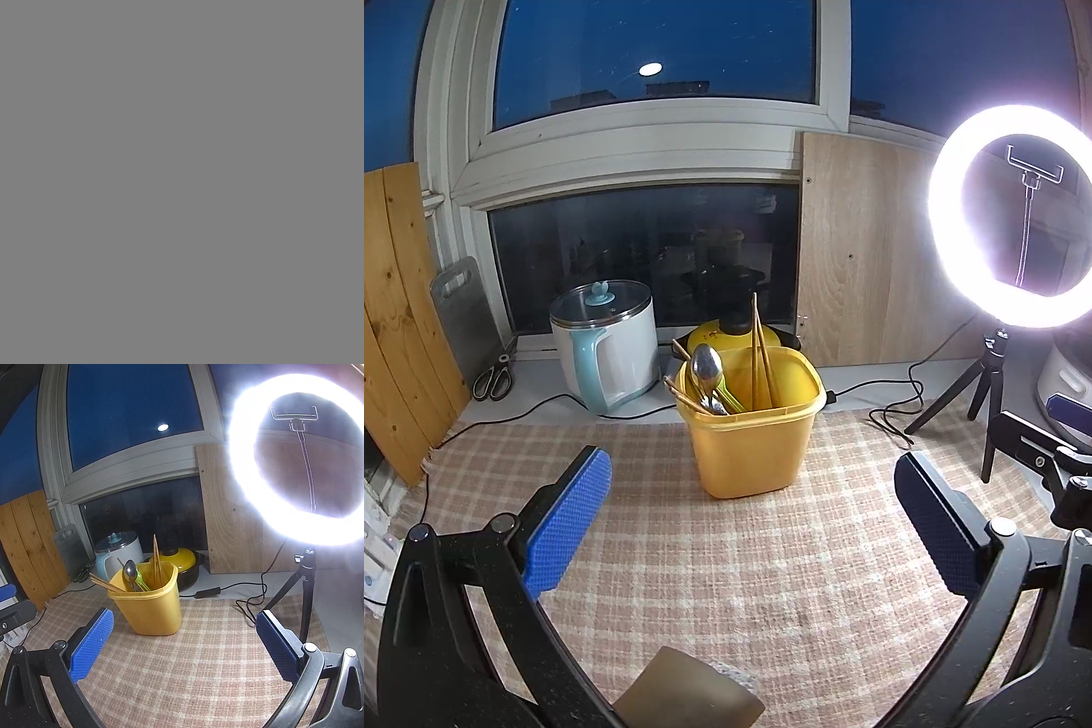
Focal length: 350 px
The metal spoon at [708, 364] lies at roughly 37.3 cm from the camera.
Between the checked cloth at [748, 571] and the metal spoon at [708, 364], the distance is 22.5 cm.
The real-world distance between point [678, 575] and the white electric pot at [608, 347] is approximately 31.0 cm.
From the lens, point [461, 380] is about 50.4 cm away.
